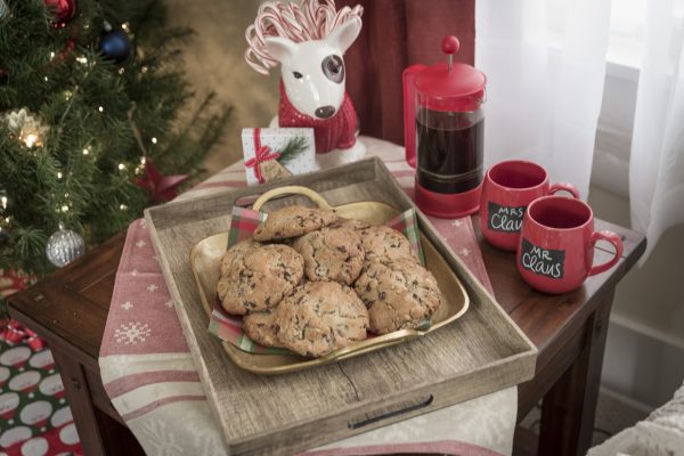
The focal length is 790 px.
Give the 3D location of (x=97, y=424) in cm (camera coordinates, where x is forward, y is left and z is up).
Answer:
(114, 35, -28)

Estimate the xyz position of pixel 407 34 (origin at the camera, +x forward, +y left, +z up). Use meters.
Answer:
(1.42, -0.12, 0.35)

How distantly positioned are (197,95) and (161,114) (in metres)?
0.37

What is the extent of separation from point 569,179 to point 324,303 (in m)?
0.57

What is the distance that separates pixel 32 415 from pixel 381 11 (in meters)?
1.11

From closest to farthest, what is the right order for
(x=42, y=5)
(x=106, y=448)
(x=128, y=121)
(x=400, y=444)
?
(x=400, y=444) < (x=106, y=448) < (x=42, y=5) < (x=128, y=121)

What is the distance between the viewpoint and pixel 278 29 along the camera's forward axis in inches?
46.6

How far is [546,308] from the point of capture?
39.4 inches

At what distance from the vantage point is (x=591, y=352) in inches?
44.8

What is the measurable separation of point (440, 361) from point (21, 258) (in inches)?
40.6

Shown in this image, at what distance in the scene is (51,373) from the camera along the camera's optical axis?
1804mm

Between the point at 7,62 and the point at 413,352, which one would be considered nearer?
the point at 413,352

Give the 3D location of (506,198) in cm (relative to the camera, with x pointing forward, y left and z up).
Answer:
(105, -22, 4)

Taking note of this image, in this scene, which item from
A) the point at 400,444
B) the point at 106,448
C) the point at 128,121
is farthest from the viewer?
the point at 128,121

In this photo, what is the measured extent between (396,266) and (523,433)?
72 cm

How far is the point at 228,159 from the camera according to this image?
7.11 ft

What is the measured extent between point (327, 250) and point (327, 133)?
36 cm

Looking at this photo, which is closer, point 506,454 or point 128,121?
point 506,454

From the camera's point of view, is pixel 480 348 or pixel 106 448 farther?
pixel 106 448

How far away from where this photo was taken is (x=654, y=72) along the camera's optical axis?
1.12 meters

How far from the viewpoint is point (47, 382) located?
5.84 feet

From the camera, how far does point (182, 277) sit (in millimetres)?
1049

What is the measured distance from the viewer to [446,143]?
3.68 feet
